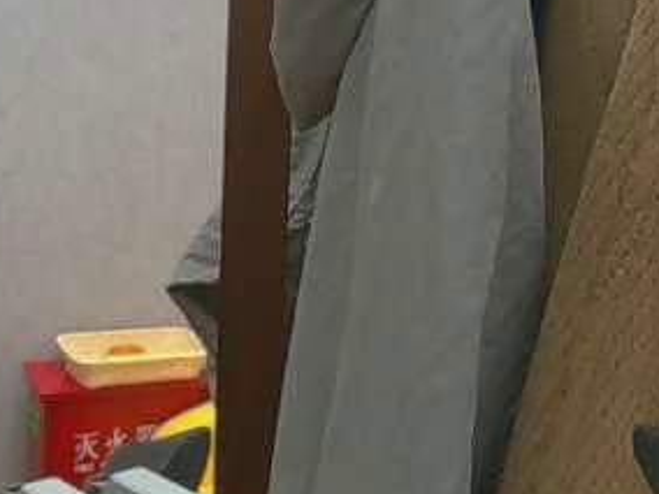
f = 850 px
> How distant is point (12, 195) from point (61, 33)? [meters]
~0.305 m
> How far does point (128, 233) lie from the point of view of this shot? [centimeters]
~154.9 cm
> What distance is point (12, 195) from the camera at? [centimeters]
~147.6 cm
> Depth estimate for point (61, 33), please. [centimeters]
~151.0 cm
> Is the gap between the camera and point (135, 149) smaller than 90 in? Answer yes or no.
yes
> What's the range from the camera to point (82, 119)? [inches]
~60.3 in
